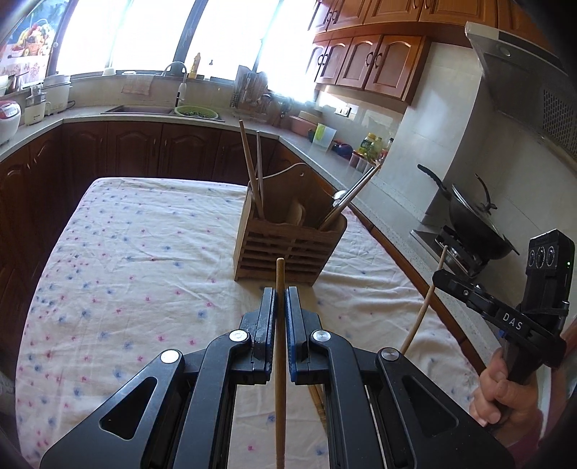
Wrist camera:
**Depth of the desk near (118,252) from the viewer, in cm?**
29.5 centimetres

**What's the distance to the wooden utensil holder near (288,245) from the camera position, in cm?**
31.7 centimetres

**What's the front-to-back distance from point (217,269) to point (303,149), relative to the camera, in cm?**
77.9 centimetres

**Which is closer to where the photo was taken from, point (253,413) or point (137,390)?**
Point (137,390)

**I want the one farther from the camera, point (229,372) or point (238,136).**
Point (238,136)

**What's the depth of point (346,168) in this frame, in cm?**
109.2 centimetres

**Roughly how far is the desk near (118,252) from point (229,372) in the actual scene, in cm?**
33.3 centimetres

**What is the true 3D distance from the wooden utensil holder near (288,245) to point (217,269), in cm?**
12.3 centimetres

